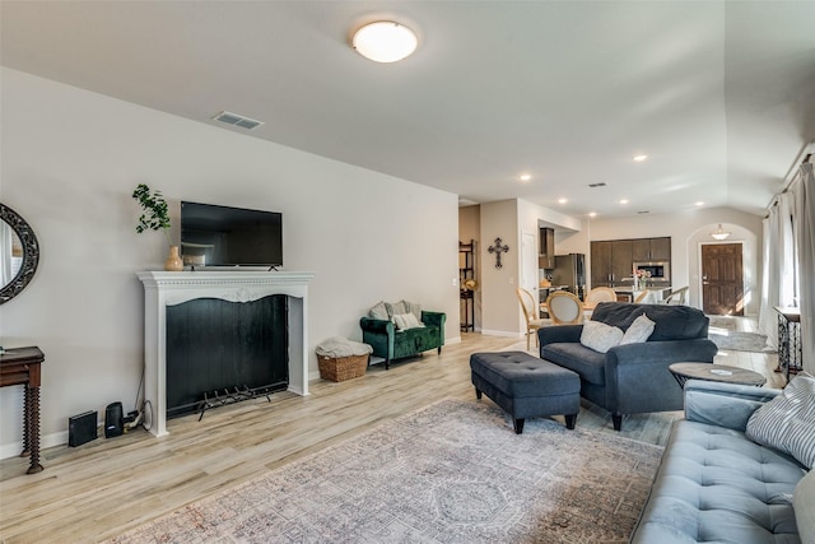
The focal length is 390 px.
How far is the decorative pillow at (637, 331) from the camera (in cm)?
343.2
